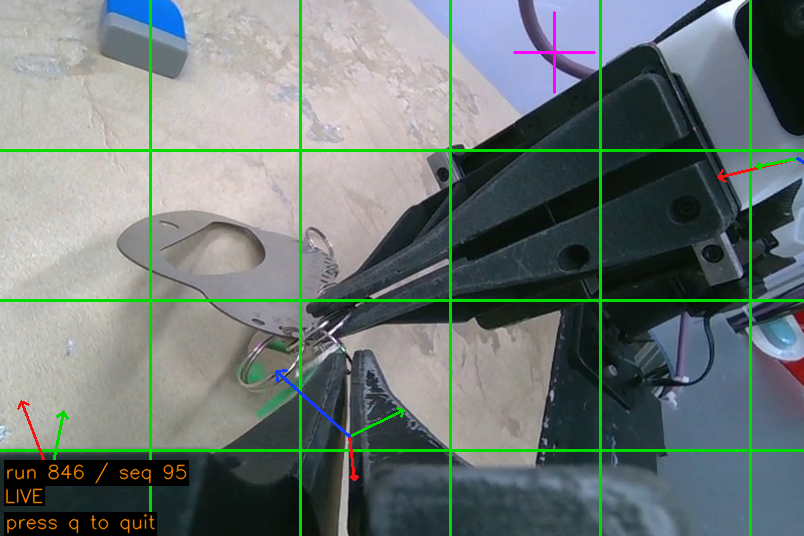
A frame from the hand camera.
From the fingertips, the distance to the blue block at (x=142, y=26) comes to 24 centimetres.
